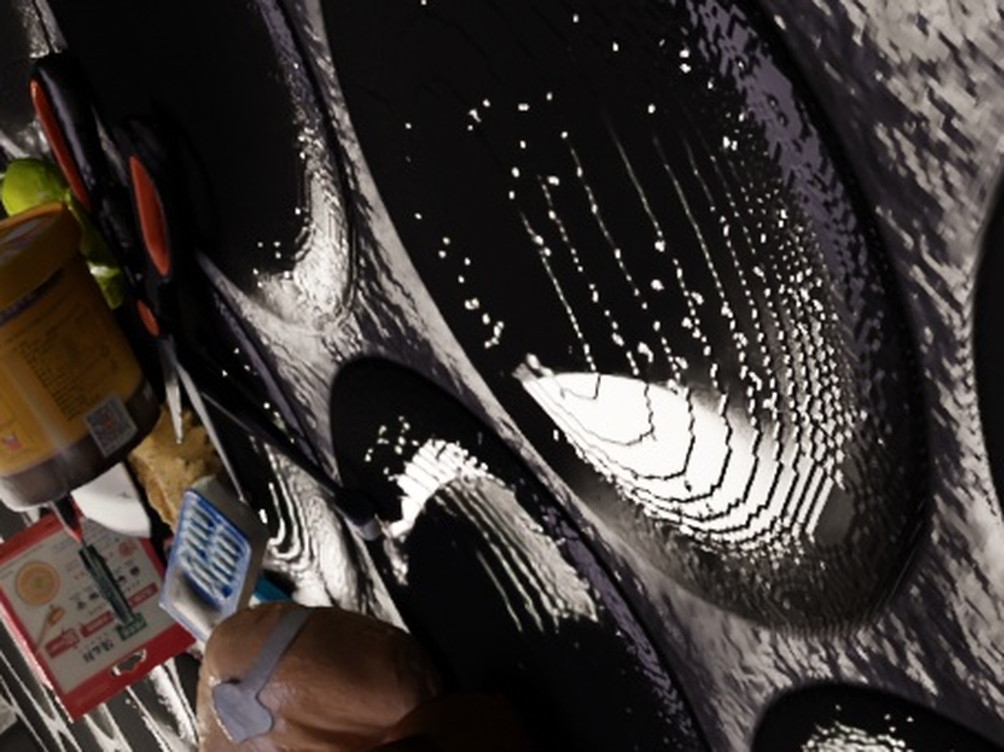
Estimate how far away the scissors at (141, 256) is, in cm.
94.0
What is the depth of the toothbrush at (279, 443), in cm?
95.2
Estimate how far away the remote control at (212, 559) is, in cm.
105.1
